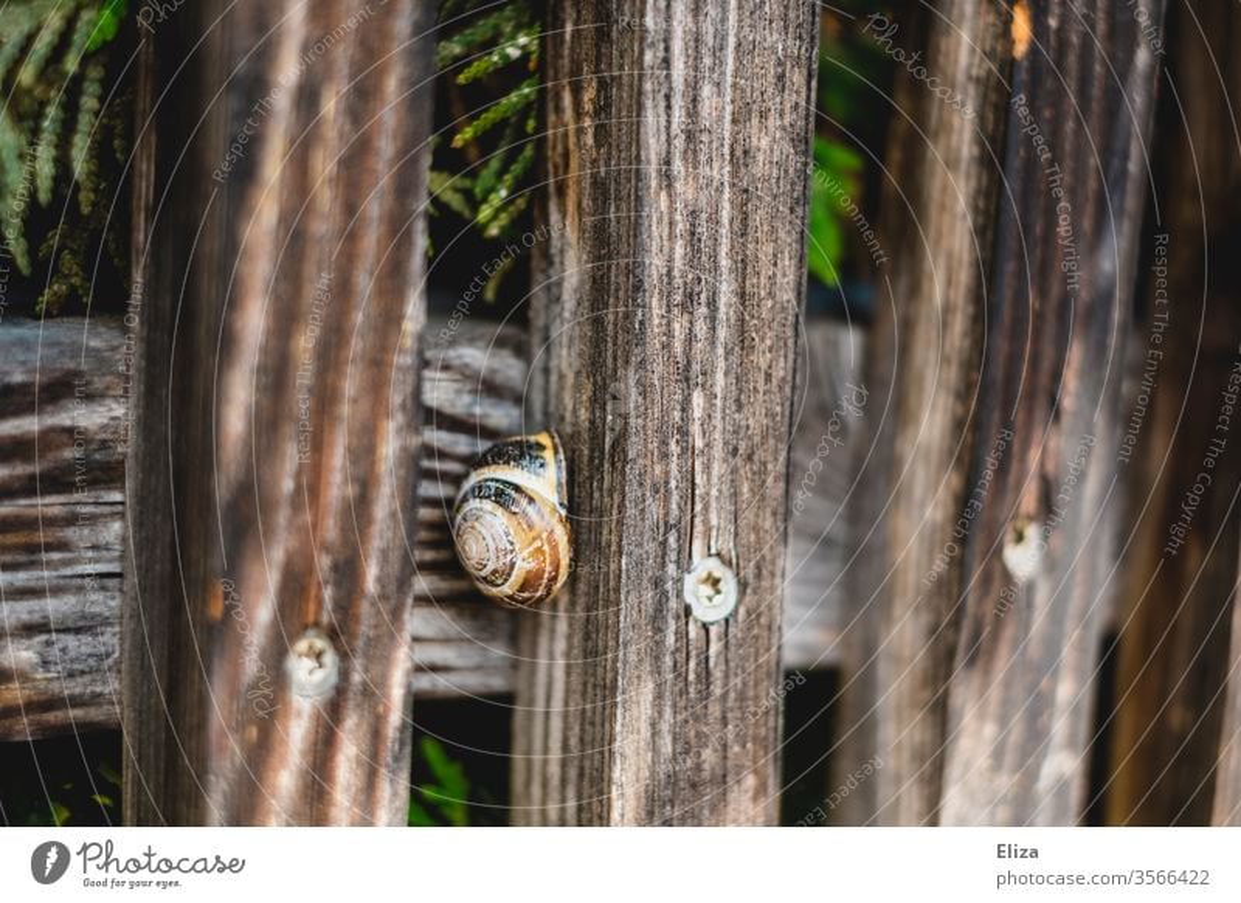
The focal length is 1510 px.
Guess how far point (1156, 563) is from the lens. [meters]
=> It's about 0.335 meters away.
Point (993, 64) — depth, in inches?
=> Looks like 11.0 inches.
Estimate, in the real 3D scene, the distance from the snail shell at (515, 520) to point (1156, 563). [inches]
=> The distance is about 6.4 inches.
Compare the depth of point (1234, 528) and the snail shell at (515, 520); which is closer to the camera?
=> The snail shell at (515, 520) is nearer.
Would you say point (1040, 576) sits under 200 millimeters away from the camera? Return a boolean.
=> false
